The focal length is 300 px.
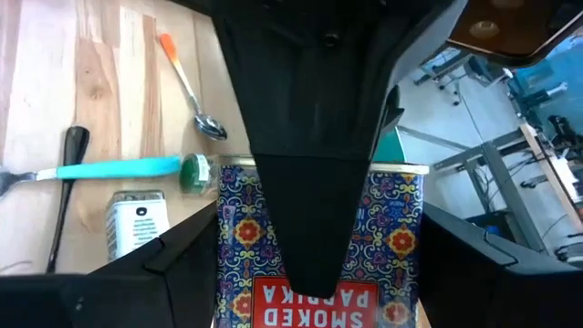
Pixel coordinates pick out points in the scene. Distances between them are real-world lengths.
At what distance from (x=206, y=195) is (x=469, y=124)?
474.1 centimetres

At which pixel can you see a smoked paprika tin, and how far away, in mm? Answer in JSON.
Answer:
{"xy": [400, 247], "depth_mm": 83}

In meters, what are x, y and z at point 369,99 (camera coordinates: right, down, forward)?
(0.018, -0.015, 0.068)

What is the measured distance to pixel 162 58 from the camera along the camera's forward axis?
387 millimetres

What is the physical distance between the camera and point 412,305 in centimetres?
8.4

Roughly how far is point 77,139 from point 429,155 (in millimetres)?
3255

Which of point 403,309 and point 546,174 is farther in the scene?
point 546,174

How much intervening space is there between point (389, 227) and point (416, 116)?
3.434m

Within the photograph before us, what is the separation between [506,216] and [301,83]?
2.921m

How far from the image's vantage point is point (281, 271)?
0.275 ft

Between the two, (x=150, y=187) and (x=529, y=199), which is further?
(x=529, y=199)

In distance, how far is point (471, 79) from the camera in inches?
163.84

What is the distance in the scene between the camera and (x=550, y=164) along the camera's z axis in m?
2.535

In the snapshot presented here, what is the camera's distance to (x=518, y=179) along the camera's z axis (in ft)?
9.057

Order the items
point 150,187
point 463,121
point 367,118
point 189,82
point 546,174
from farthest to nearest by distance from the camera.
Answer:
point 463,121, point 546,174, point 189,82, point 150,187, point 367,118

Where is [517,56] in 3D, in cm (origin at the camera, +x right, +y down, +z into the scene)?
(9.4, -4.5, 12.3)

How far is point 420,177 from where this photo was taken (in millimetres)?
81

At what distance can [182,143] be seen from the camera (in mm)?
355
